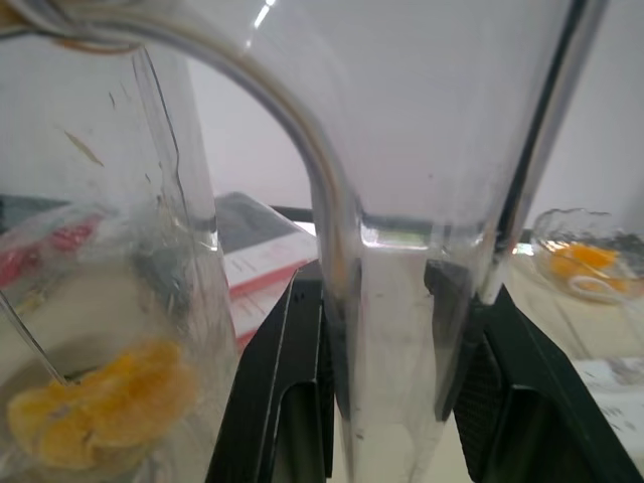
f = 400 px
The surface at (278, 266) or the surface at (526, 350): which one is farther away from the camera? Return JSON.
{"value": "surface at (278, 266)"}
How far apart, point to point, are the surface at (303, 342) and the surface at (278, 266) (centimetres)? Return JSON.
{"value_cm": 40.1}
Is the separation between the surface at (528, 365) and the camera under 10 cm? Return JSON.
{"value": true}
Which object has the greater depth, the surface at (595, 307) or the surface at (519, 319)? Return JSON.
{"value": "surface at (595, 307)"}
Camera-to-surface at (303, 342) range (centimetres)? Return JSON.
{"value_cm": 6.3}
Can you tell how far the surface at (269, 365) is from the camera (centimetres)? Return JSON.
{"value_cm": 6.0}
